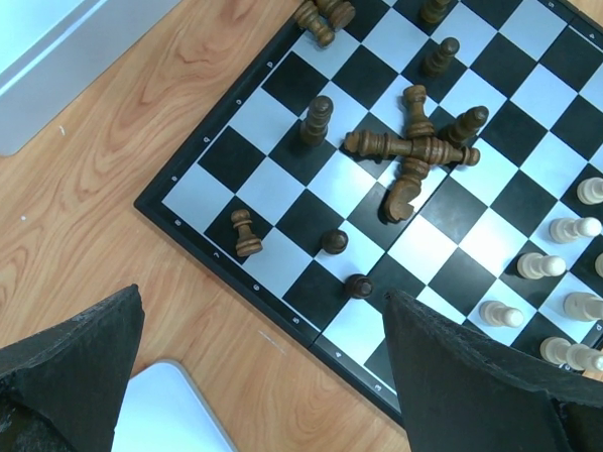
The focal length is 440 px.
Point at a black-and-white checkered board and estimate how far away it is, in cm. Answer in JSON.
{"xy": [563, 85], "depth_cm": 27.6}
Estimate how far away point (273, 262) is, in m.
0.271
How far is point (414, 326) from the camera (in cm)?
11.9
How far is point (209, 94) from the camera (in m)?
0.294
